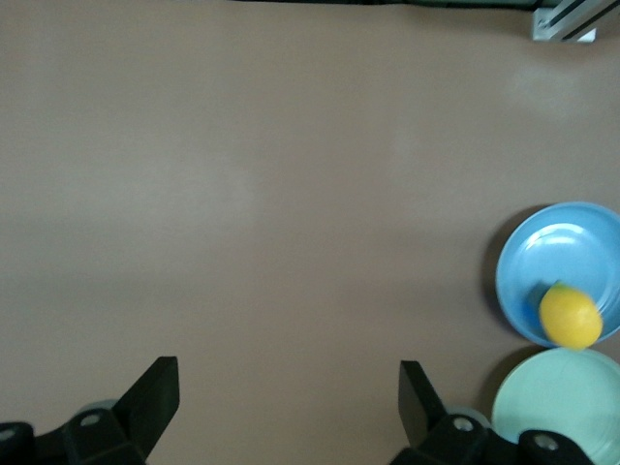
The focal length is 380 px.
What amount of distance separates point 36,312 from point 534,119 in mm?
759

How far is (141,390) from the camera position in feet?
0.397

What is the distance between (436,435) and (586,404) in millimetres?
583

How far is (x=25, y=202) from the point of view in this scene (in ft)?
1.743

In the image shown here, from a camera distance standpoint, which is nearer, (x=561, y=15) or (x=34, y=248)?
(x=561, y=15)

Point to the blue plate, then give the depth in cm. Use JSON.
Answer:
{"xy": [542, 253], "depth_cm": 51.7}

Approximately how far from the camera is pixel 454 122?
0.515 meters

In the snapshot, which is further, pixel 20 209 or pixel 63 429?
pixel 20 209

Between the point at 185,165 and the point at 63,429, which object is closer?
the point at 63,429

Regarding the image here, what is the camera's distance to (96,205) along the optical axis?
530mm

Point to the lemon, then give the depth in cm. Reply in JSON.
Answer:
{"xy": [569, 316], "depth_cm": 47.0}

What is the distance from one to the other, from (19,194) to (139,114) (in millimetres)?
208

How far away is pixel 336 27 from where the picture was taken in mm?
509

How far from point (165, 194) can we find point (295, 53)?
266 mm

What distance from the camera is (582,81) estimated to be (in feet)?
1.668

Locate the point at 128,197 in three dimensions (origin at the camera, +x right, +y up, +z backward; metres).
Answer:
(-0.261, 0.056, -0.529)

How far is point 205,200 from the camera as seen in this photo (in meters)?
0.527

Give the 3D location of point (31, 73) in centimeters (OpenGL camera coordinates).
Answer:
(-39.2, 22.8, -51.9)

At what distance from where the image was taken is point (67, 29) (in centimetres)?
51.5
